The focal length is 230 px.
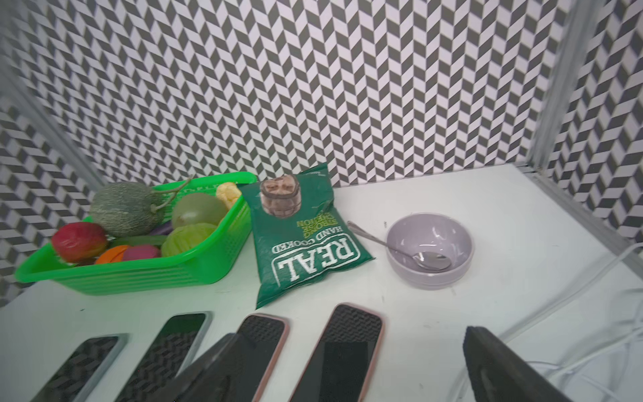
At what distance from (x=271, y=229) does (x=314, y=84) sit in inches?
11.80

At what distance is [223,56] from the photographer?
44.9cm

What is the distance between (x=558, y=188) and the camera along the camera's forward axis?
468 millimetres

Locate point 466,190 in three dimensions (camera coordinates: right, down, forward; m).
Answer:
(0.282, -0.033, 0.473)

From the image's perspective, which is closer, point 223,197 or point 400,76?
point 400,76

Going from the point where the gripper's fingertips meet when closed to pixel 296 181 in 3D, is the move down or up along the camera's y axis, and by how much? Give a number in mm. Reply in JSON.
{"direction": "up", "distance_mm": 96}

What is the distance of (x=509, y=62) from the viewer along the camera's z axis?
1.415ft

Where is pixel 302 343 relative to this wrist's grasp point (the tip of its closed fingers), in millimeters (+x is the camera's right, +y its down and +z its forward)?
(-38, 111, 190)

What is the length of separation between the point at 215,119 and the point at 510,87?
2.088ft

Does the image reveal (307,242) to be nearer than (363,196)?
Yes

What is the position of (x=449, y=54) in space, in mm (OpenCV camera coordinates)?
(225, -274, 431)

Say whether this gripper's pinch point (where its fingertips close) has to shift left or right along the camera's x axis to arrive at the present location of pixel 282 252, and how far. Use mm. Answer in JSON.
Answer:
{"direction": "left", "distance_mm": 77}

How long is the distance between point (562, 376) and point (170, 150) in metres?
0.79

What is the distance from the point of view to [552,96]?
0.45 m

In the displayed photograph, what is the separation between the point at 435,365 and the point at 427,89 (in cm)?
45.6

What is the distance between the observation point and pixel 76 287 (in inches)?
15.76

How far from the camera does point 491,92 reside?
0.46 metres

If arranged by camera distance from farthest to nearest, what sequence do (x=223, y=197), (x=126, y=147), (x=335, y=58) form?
(x=126, y=147) → (x=223, y=197) → (x=335, y=58)

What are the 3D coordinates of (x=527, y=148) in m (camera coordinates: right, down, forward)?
(0.447, -0.127, 0.514)

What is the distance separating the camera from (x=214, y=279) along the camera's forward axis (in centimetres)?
38.7

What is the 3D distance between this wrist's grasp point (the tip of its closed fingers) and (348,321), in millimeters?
214

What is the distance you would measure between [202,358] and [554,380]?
12.60 inches

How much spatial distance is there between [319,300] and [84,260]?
0.47 metres

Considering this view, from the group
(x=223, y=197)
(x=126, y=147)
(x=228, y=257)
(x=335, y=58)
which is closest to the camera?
(x=228, y=257)

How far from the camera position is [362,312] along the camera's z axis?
0.29 meters

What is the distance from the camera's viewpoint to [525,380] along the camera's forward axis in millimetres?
60

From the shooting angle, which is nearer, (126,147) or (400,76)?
(400,76)
